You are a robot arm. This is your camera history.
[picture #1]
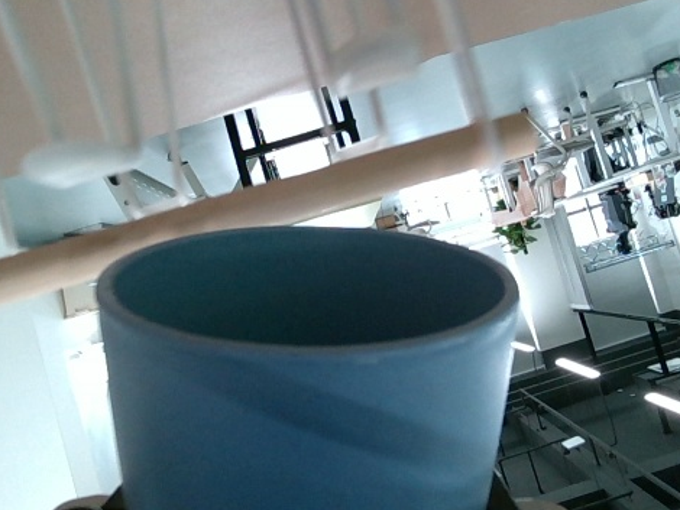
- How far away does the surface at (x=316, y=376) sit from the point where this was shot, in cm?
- about 7.0 cm
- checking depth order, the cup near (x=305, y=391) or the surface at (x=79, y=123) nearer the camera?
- the cup near (x=305, y=391)
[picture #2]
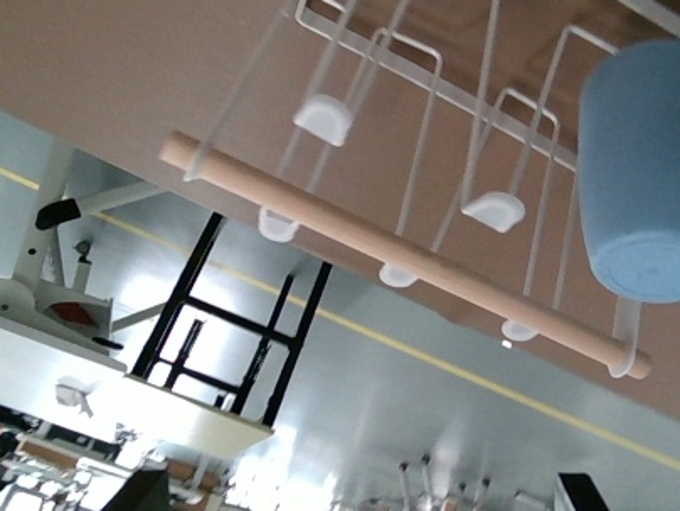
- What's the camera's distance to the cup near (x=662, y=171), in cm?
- about 25.3 cm
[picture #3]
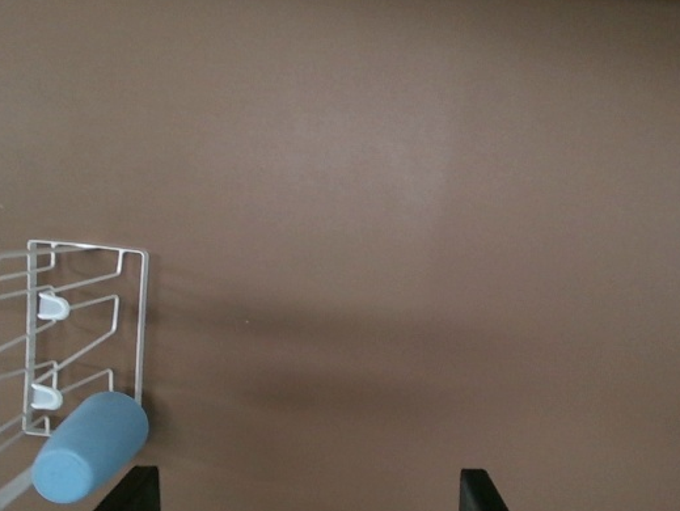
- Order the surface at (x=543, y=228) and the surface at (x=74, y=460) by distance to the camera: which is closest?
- the surface at (x=74, y=460)
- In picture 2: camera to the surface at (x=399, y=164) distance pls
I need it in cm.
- about 52.5 cm
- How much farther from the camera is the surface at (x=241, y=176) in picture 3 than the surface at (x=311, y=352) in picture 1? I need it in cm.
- 49.3 cm
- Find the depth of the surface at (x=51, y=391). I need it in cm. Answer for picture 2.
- about 210.9 cm
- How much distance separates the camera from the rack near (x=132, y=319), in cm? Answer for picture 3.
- about 57.9 cm
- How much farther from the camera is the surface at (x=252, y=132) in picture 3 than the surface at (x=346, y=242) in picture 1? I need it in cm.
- 42.8 cm
